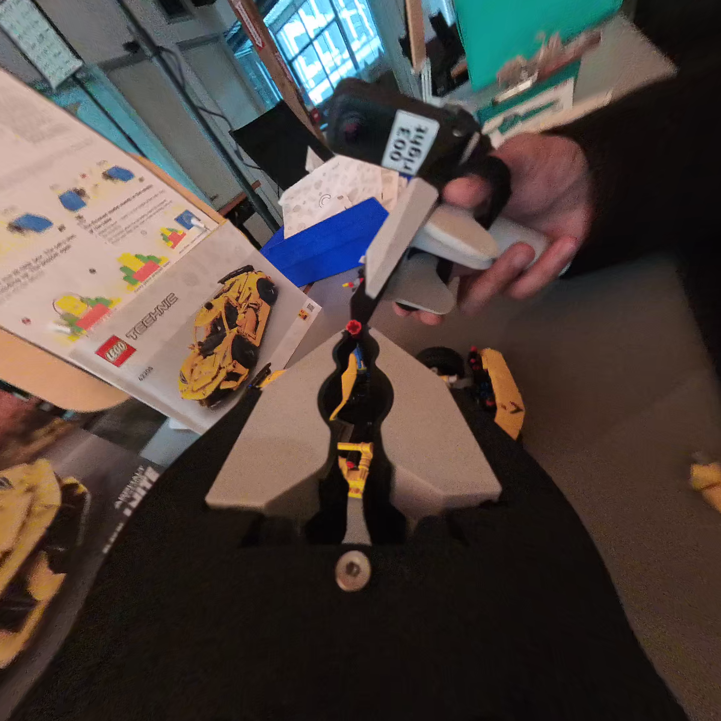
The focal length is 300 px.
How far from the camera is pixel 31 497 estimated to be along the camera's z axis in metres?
0.299

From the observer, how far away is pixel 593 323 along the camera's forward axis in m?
0.241

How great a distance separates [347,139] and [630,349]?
25.2 centimetres

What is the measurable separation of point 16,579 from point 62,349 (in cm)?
22.0

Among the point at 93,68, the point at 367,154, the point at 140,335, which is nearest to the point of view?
the point at 367,154

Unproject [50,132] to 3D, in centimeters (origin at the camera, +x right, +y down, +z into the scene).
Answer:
(-40.6, -29.9, 39.7)

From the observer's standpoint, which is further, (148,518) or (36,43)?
(36,43)

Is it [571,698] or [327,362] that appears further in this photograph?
[327,362]

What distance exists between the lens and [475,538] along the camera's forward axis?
0.190 ft

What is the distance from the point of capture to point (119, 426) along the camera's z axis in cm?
271.7

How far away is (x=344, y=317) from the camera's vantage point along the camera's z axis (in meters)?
0.459

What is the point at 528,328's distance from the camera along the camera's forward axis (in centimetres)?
27.1

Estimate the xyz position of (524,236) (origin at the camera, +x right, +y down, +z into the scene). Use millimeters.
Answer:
(107, -81, 198)

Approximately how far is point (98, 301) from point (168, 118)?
4973 mm

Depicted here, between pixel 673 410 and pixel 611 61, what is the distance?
828 mm

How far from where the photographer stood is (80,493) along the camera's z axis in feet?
1.078

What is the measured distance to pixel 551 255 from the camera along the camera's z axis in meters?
0.193
